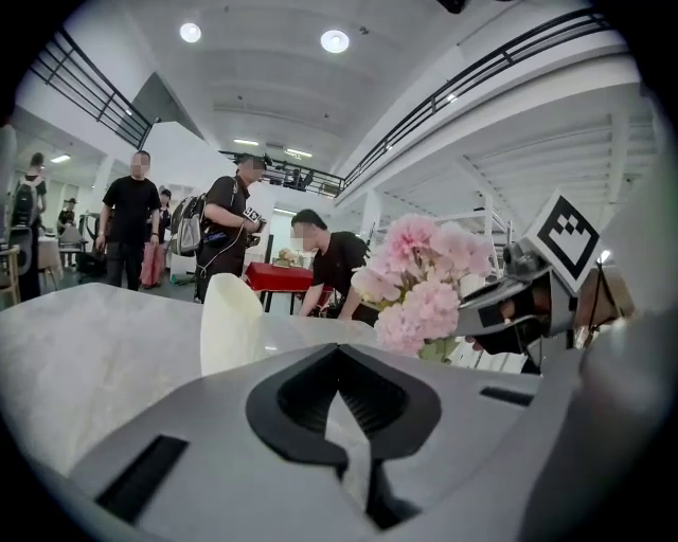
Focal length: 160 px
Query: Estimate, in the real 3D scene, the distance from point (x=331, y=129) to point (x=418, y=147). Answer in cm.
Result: About 520.9 centimetres.
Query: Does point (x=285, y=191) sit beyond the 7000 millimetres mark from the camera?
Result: No.
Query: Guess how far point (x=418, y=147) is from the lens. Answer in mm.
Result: About 1621 millimetres.
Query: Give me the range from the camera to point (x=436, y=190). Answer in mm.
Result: About 2568 millimetres.
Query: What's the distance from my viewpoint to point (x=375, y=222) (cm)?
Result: About 280.3 centimetres.
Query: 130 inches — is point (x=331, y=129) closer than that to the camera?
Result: No.
